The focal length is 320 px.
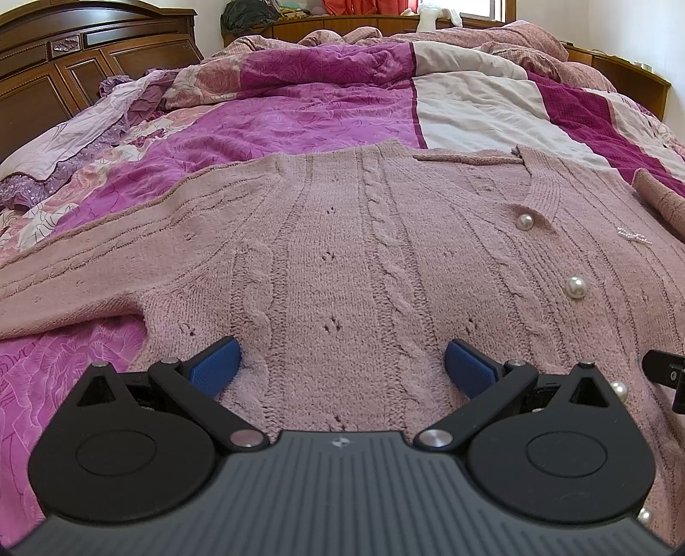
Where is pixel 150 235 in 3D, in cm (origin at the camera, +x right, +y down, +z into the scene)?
(-14.2, -2.4, 20.6)

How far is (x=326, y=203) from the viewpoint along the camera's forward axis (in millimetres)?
229

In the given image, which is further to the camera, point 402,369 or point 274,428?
point 402,369

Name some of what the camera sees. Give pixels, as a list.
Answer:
- dark wooden headboard [86, 56]
- dusty pink cable-knit cardigan [343, 240]

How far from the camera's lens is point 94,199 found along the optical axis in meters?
0.297

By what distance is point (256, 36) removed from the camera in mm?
796

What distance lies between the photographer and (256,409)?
4.42 inches

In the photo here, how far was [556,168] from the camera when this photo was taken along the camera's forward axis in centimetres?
27.8

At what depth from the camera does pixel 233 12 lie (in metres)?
1.711

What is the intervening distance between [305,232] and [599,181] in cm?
32.1

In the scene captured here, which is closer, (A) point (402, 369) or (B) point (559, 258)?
(A) point (402, 369)

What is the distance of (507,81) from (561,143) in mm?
279

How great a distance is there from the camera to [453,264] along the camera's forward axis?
175mm

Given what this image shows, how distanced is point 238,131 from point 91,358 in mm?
377

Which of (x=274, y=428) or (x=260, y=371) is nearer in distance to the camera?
(x=274, y=428)

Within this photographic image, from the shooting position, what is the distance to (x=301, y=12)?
185.2 cm

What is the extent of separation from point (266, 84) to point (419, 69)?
341 millimetres

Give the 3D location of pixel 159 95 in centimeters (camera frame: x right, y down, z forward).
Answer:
(-46.2, -43.8, 62.7)
